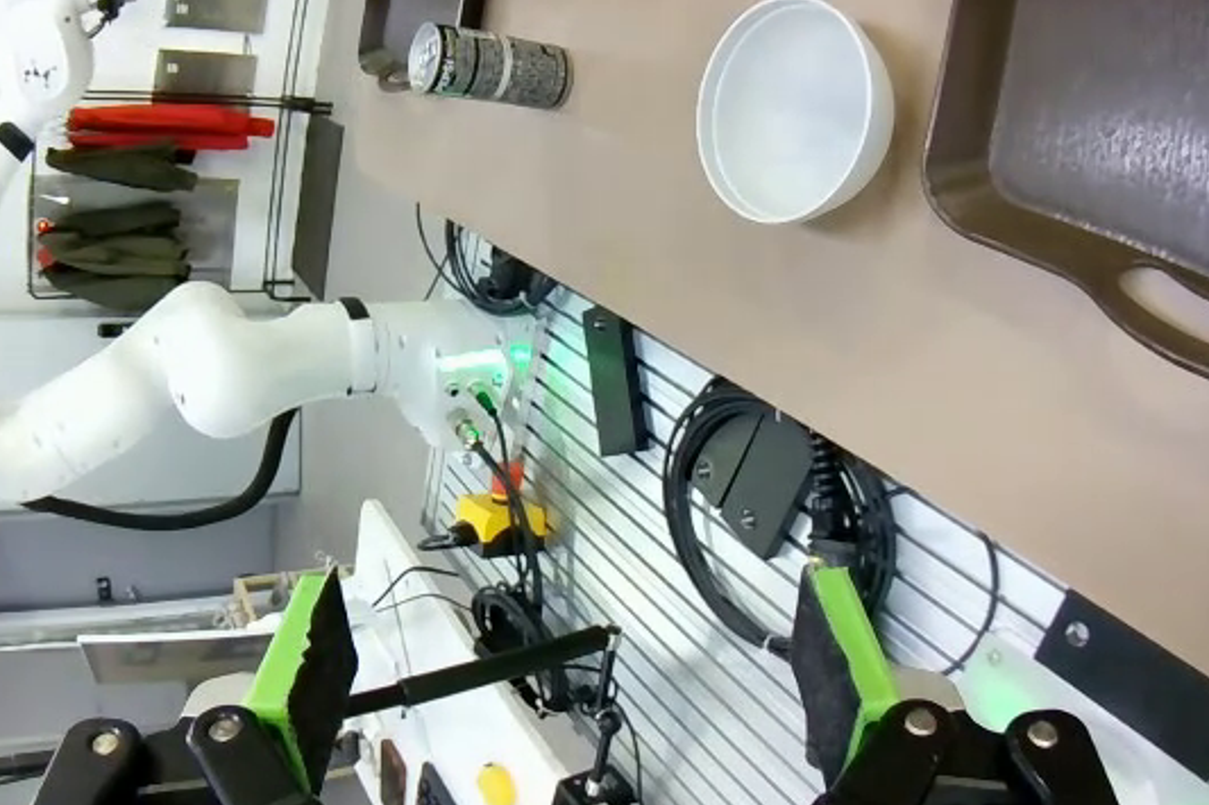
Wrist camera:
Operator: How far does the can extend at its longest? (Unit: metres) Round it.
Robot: close to 0.12 meters
